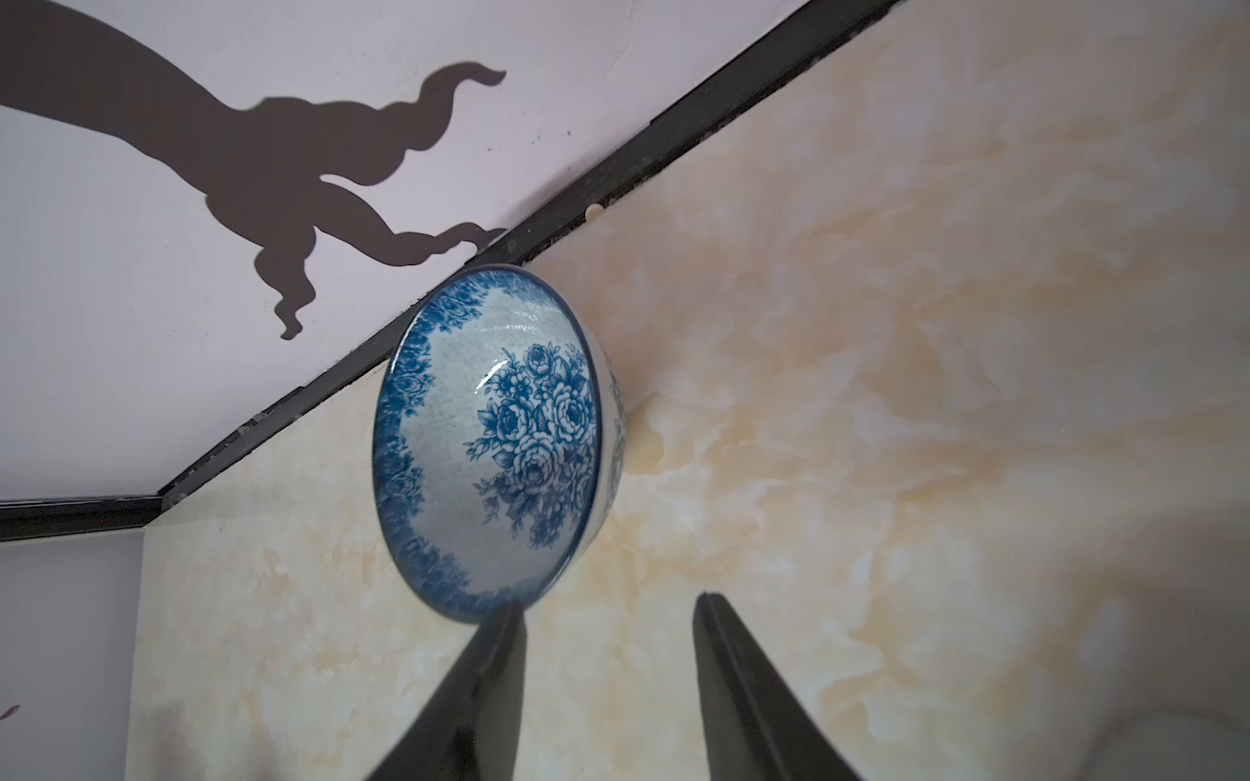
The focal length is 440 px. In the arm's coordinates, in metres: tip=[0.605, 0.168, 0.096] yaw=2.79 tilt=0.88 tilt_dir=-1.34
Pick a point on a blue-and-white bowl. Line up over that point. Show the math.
Blue-and-white bowl: pixel (487, 439)
Going straight down, the gripper lands at: (730, 578)
Gap right in the picture ≈ -0.104 m
Gap up in the picture ≈ 0.049 m
Picture right, in the arm's axes = (cos(yaw), sin(yaw)) = (cos(2.79), sin(2.79)) = (-0.939, 0.344)
Picture up, in the arm's axes = (-sin(yaw), cos(yaw)) = (-0.344, -0.939)
Move = gap right × picture right + gap up × picture up = -0.104 × (-0.939, 0.344) + 0.049 × (-0.344, -0.939) = (0.081, -0.082) m
Goal = tip + move = (0.605, 0.168) + (0.081, -0.082) = (0.686, 0.086) m
Length of the move = √(0.081² + (-0.082)²) = 0.115 m
Lined up already (within 0.02 m)? 0.115 ≥ 0.02, so no
